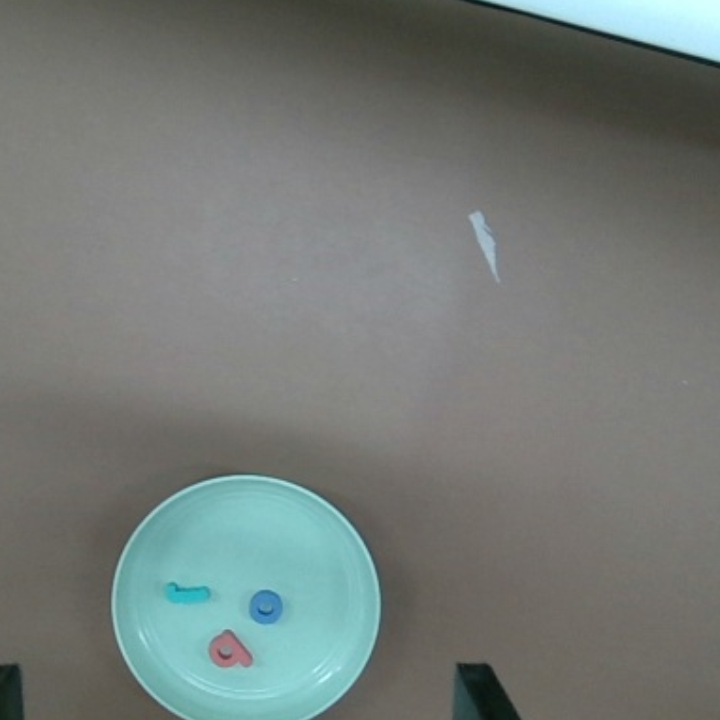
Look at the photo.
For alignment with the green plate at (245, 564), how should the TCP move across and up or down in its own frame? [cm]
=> 2.1 cm to the left / 9.3 cm down
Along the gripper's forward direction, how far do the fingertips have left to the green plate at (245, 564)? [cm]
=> 38.3 cm
